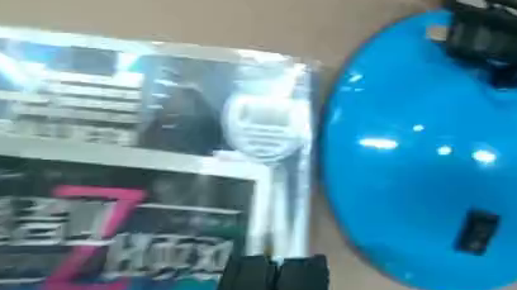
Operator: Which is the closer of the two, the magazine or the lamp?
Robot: magazine
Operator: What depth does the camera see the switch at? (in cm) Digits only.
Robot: 20.8
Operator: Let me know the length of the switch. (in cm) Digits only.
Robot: 2.1
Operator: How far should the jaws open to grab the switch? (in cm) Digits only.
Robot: 1.4
